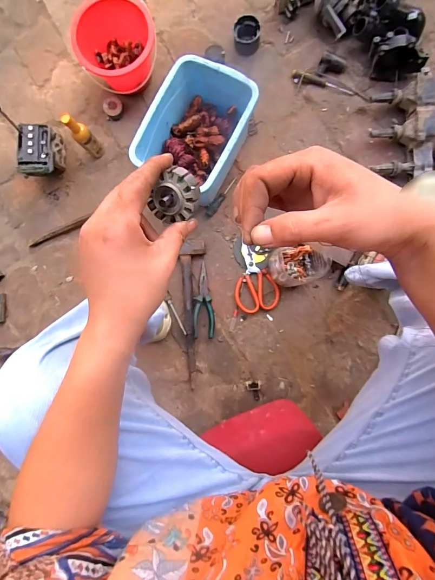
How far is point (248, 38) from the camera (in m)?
0.74
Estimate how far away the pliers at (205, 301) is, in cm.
77.8
